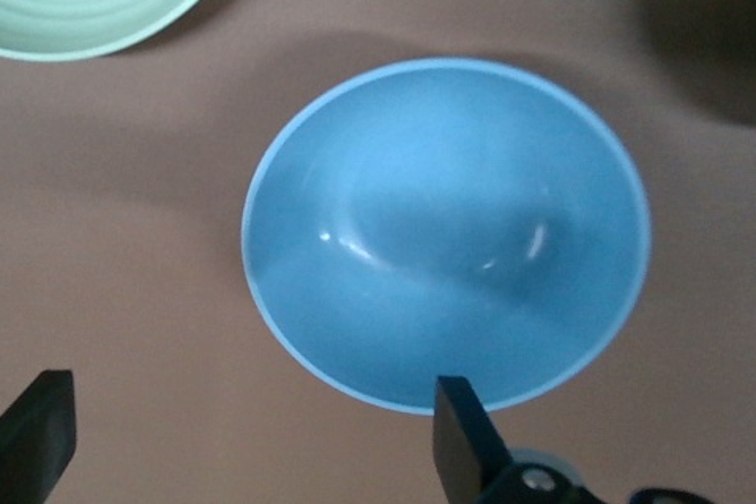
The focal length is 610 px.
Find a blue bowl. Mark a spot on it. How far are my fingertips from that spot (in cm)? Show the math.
Where the fingertips would meet: pixel (255, 407), depth: about 16.4 cm
Blue bowl: pixel (447, 225), depth: about 25.9 cm
Forward = object depth - fingertip depth = 25.9 - 16.4 = 9.5 cm
Right of the fingertips: about 7.5 cm
Down from the fingertips: about -4.1 cm
Straight-line distance = sqrt(forward^2 + right^2 + down^2) = sqrt(9.5^2 + 7.5^2 + (-4.1)^2) = 12.8 cm
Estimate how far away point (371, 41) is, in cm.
24.3
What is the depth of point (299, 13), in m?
0.243
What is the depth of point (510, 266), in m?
0.252
